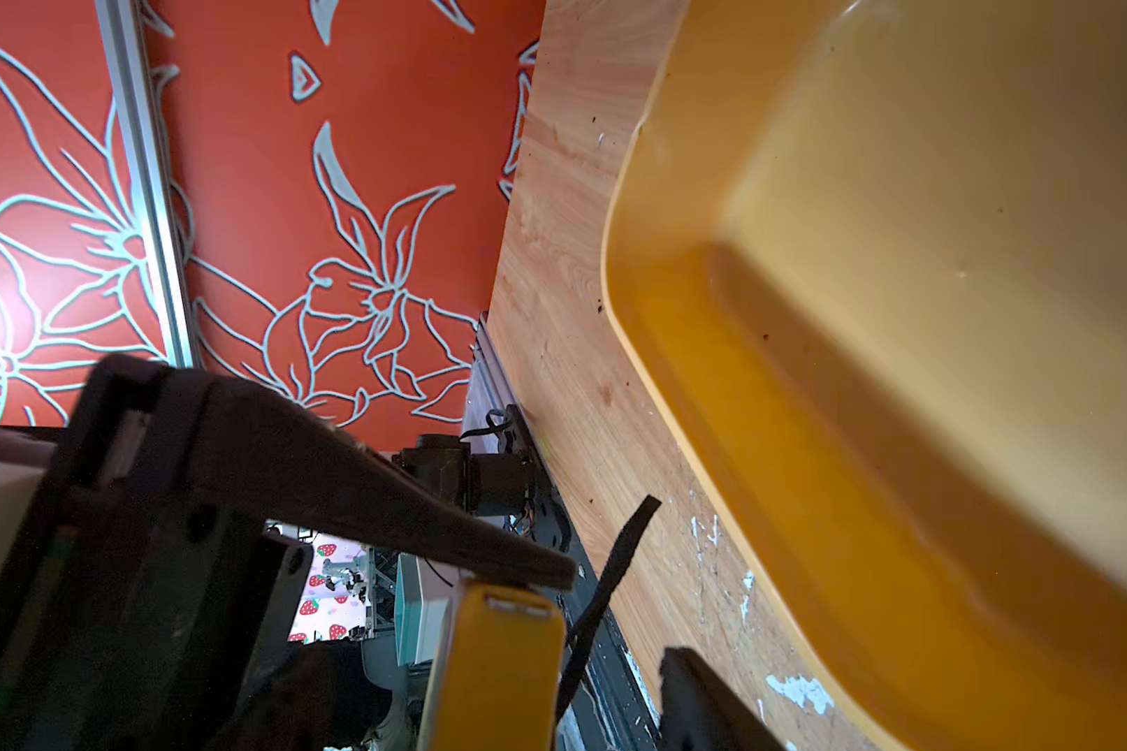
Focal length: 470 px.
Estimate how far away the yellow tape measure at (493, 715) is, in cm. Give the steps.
Real size ≈ 2.4 cm
Edge pixels: (425, 706), (553, 724)
Apparent size = √((553 − 425)² + (724 − 706)²) = 129 px
Depth = focal length × real size / apparent size = 470 × 2.4 / 129 = 8.7 cm
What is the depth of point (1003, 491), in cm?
14.4
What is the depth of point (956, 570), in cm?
15.2
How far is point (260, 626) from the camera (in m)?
0.121
